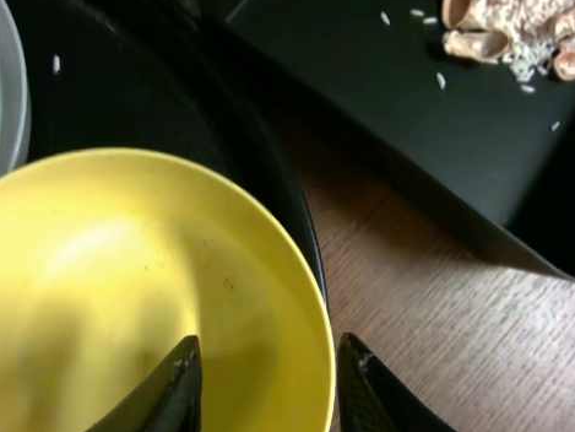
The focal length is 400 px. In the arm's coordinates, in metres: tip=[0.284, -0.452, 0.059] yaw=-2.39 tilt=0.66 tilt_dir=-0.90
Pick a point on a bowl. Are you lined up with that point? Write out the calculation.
Bowl: at (90, 300)
Spot straight below the gripper: (263, 339)
Gap right in the picture: about -0.061 m
Gap up in the picture: about 0.013 m
Picture right, in the arm's axes = (cos(yaw), sin(yaw)) = (cos(-2.39), sin(-2.39)) = (-0.731, -0.683)
Picture up, in the arm's axes = (-sin(yaw), cos(yaw)) = (0.683, -0.731)
Move = gap right * picture right + gap up * picture up = -0.061 * (-0.731, -0.683) + 0.013 * (0.683, -0.731) = (0.053, 0.032) m
New position = tip + move = (0.284, -0.452) + (0.053, 0.032) = (0.337, -0.420) m
Length of the move = sqrt(0.053^2 + 0.032^2) = 0.062 m
Lined up (within 0.02 m)? 0.062 >= 0.02, so no
